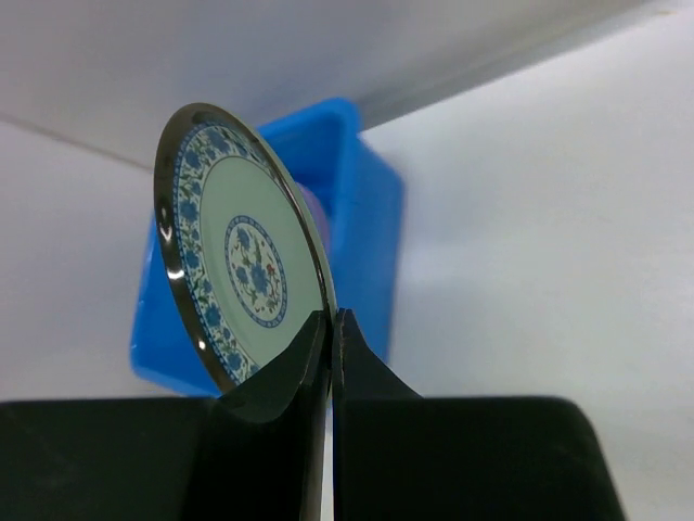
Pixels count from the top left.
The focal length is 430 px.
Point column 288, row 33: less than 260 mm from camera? No.
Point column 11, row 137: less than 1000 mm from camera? Yes.
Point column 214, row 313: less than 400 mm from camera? Yes.
